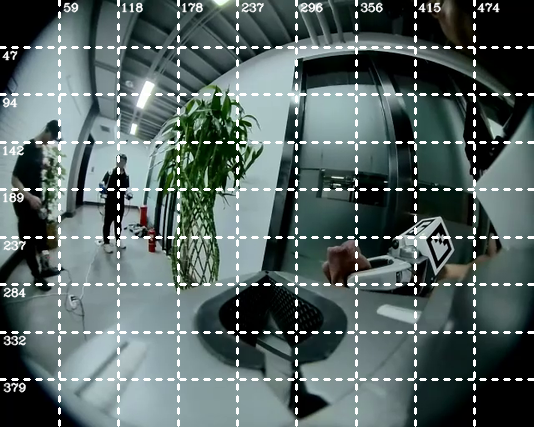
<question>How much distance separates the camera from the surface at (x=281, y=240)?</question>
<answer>81.4 centimetres</answer>
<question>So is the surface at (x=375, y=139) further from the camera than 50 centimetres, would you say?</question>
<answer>Yes</answer>
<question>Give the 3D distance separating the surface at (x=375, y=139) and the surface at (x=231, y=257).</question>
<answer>138.7 centimetres</answer>
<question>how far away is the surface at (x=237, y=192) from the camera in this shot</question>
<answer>102.0 centimetres</answer>
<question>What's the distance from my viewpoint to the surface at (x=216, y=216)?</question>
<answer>112.3 centimetres</answer>
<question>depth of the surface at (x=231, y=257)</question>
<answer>100.3 centimetres</answer>
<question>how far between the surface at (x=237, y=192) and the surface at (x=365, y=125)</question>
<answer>109.0 centimetres</answer>
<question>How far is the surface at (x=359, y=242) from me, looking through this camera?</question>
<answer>63.0 centimetres</answer>
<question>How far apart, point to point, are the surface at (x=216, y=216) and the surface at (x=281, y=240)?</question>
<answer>66.7 centimetres</answer>
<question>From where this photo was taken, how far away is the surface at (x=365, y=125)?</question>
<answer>62.6 centimetres</answer>
